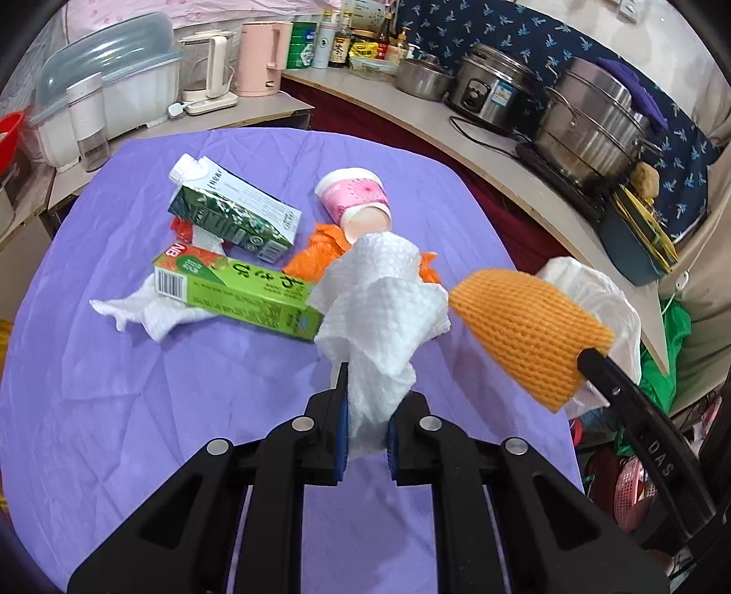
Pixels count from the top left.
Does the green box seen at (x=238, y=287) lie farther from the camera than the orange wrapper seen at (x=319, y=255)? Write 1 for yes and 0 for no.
0
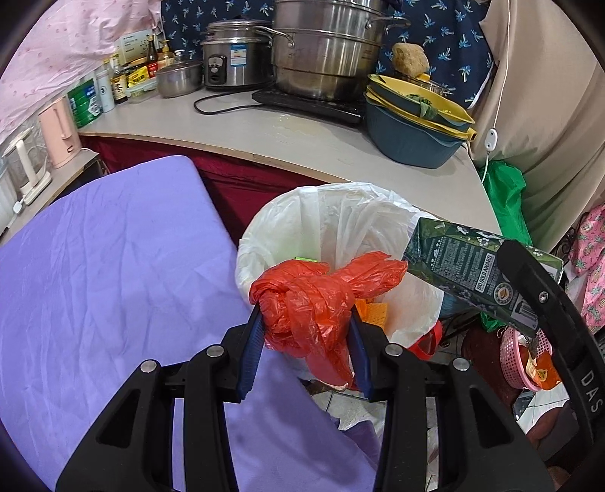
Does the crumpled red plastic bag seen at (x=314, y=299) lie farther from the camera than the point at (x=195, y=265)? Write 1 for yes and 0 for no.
0
